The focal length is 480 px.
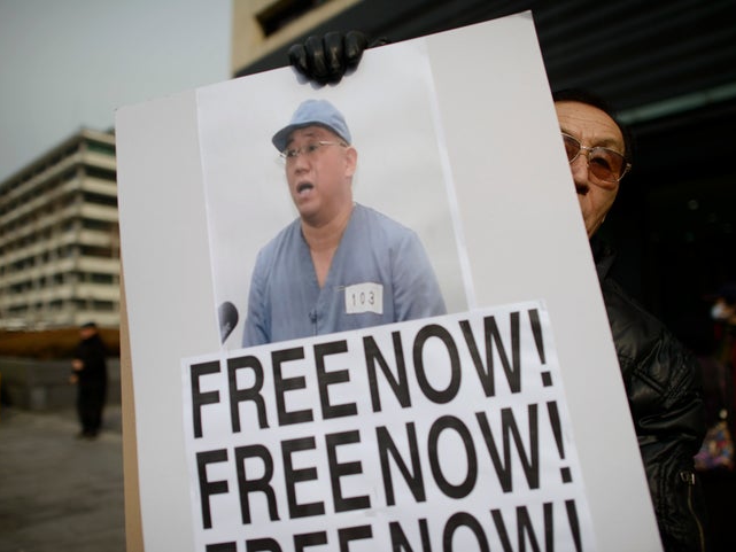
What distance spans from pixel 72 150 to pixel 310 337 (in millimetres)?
71079

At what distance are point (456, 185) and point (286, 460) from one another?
2.07 feet

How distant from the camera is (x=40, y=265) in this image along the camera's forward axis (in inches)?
2493

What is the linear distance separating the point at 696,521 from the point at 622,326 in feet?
1.42

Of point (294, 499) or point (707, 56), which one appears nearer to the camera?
point (294, 499)

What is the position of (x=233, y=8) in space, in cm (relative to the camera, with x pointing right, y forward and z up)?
(-270, 964, 538)

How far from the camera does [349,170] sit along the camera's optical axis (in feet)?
3.31

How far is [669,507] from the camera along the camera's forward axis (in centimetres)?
99

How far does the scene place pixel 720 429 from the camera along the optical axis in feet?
10.4

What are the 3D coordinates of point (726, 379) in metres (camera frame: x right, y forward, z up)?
(2.53, 3.34, -0.73)

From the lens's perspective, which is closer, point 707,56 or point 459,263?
point 459,263

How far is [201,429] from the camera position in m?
0.95

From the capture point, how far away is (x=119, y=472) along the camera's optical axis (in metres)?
5.29

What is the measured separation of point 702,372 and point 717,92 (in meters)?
3.35

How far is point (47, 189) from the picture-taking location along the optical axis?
208 ft

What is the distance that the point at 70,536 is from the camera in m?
3.60

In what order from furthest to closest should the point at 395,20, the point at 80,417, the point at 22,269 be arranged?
the point at 22,269
the point at 80,417
the point at 395,20

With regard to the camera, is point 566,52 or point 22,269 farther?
point 22,269

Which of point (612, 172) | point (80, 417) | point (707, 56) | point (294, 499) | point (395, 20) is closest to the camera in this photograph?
point (294, 499)

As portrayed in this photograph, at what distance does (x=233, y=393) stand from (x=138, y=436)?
21 centimetres

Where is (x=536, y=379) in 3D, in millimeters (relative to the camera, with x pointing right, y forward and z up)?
(312, 877, -191)

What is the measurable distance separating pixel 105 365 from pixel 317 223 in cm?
775

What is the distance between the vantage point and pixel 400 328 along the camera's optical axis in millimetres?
927
